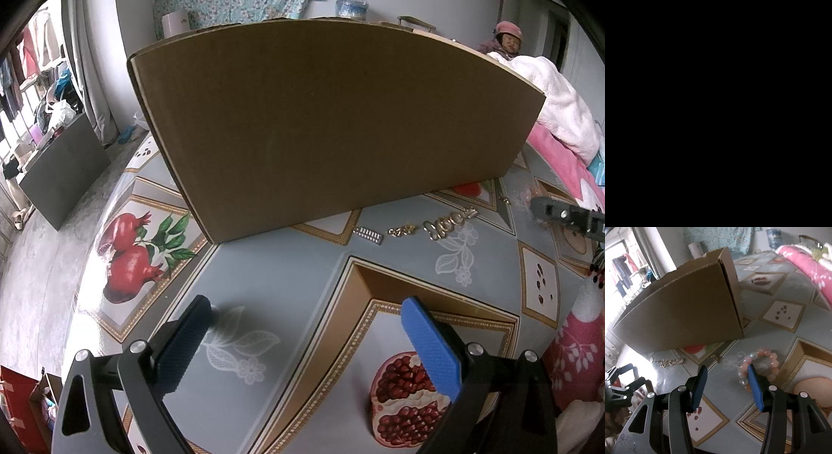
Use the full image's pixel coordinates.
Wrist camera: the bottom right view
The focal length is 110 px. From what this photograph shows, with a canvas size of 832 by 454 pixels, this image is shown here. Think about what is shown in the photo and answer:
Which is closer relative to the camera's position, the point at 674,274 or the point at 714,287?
the point at 714,287

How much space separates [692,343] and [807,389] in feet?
0.604

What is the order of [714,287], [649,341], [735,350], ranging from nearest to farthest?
[714,287] < [735,350] < [649,341]

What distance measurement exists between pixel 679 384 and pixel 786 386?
0.496ft

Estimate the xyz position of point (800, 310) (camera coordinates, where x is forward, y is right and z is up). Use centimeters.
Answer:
(13.9, 13.9, 5.2)

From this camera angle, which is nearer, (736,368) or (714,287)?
(714,287)

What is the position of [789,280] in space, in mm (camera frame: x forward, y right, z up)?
(197, 176, 157)

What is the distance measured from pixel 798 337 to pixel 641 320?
0.240 m

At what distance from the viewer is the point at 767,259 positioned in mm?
344

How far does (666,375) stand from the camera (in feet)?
0.565

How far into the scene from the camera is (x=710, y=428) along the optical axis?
9.9 cm

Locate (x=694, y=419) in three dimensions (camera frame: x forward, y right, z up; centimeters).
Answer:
(11.2, -3.4, -10.3)

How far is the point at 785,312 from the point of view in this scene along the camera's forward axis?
0.507ft

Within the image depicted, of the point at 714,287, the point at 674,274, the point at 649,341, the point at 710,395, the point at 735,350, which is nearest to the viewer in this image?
the point at 714,287

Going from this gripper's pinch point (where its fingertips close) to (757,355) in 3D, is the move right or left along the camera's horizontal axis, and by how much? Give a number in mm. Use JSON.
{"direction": "right", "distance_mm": 36}

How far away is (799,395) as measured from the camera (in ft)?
0.186

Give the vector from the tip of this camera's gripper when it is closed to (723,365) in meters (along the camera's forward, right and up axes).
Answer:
(0.018, -0.007, 0.003)

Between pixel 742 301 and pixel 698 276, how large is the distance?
0.151 meters

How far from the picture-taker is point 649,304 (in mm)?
114

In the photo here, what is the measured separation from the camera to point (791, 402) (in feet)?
0.186

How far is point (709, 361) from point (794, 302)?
18.6cm

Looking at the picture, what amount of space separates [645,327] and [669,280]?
0.225 m

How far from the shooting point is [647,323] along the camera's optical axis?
0.475 feet

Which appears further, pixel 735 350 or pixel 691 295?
pixel 735 350

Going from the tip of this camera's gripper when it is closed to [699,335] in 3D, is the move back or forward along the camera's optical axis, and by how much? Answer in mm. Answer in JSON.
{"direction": "forward", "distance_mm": 37}

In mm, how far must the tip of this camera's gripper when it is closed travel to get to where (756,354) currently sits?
41

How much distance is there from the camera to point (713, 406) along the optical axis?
0.380 feet
